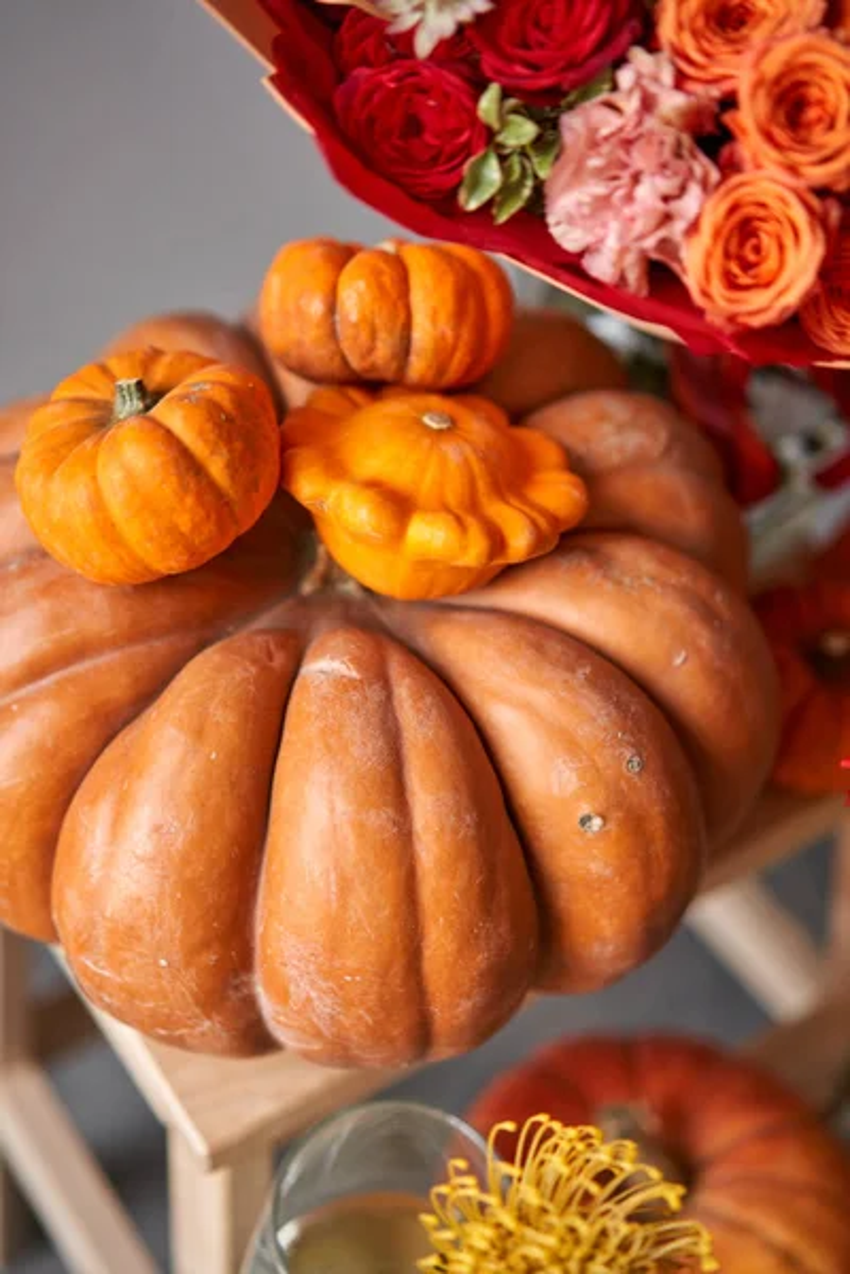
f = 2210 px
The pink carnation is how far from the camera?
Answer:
72.0 cm.
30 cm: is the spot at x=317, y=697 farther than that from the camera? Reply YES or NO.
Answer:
YES.
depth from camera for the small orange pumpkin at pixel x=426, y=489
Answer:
69.7 cm.
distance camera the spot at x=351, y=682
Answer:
68.9 cm.
